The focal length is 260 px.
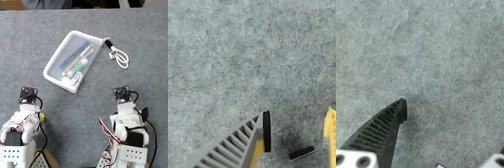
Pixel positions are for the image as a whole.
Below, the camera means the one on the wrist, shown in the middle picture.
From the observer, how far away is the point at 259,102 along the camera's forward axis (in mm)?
136

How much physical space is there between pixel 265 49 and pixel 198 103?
4.5 centimetres

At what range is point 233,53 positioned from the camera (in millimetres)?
141

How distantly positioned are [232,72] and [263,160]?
0.048 m

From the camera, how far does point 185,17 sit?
0.147 meters

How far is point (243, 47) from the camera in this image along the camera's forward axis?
14.0 centimetres

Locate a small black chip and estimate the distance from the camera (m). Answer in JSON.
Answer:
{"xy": [301, 153], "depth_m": 0.129}

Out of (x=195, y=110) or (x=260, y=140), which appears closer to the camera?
(x=260, y=140)

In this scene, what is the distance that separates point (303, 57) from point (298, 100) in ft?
0.074

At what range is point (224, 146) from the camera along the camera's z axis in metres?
0.104

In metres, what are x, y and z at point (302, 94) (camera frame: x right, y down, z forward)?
(0.026, 0.006, 0.133)

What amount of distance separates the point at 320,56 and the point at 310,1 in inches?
1.19

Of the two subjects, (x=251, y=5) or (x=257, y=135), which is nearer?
(x=257, y=135)

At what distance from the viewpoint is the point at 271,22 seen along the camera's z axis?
13.9cm

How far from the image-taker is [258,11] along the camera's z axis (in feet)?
0.460

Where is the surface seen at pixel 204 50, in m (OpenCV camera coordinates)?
(-0.025, -0.018, 0.144)

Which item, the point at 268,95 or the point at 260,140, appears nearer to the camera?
the point at 260,140

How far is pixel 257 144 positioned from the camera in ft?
0.363
